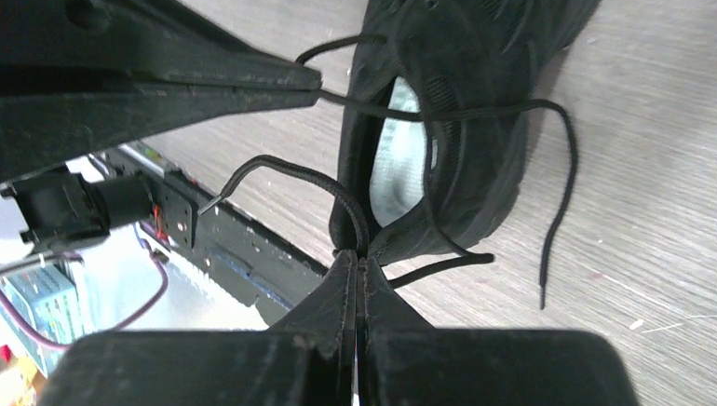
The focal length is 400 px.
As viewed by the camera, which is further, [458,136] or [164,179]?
[164,179]

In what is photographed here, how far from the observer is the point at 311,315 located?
8.4cm

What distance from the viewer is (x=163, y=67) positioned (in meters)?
0.119

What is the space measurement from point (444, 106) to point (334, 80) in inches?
6.44

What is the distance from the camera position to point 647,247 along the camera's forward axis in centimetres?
21.7

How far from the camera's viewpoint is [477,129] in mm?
177

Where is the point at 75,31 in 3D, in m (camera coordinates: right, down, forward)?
(-0.070, -0.042, 0.101)

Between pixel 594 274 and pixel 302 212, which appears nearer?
pixel 594 274

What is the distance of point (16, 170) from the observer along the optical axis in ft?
0.331

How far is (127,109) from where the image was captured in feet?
0.384

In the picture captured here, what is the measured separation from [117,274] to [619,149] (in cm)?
72.6

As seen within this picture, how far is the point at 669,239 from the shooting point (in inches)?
8.30

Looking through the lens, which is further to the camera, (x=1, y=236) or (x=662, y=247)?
(x=1, y=236)

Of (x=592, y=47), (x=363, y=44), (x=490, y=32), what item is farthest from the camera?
(x=592, y=47)

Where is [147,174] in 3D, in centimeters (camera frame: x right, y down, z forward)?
(-26.2, -3.5, 50.4)

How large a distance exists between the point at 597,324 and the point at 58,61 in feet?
0.941

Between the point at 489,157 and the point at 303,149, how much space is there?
19.7cm

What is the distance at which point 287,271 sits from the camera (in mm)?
409

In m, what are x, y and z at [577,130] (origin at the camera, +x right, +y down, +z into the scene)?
(0.123, -0.041, 0.223)

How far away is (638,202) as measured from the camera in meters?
0.215

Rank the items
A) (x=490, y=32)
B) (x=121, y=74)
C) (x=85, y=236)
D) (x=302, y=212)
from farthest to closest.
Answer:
(x=85, y=236), (x=302, y=212), (x=490, y=32), (x=121, y=74)

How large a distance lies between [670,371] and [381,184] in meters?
0.200

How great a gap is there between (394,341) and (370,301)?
2.31 inches
